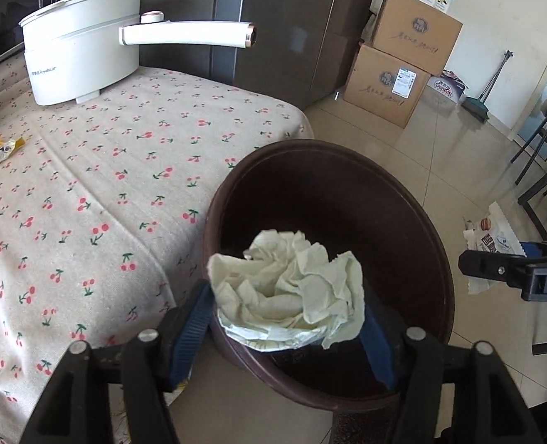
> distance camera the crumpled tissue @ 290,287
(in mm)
100 mm
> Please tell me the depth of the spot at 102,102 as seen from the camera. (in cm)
28.5 cm
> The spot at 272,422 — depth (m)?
0.337 m
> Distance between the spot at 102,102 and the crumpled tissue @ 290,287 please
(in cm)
37.7 cm
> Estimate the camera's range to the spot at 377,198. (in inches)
11.6 in
